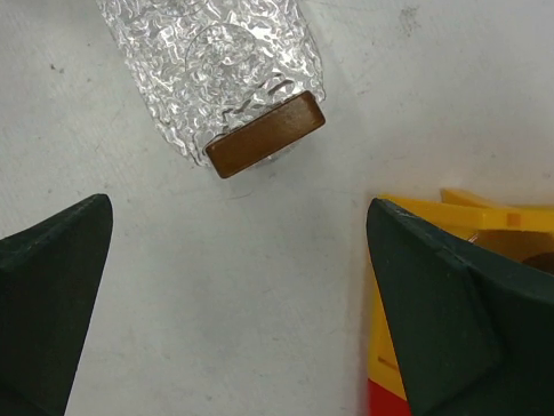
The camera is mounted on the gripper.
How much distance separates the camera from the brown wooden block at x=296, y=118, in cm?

Around 21.6 cm

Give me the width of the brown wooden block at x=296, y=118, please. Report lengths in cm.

Around 1.8 cm

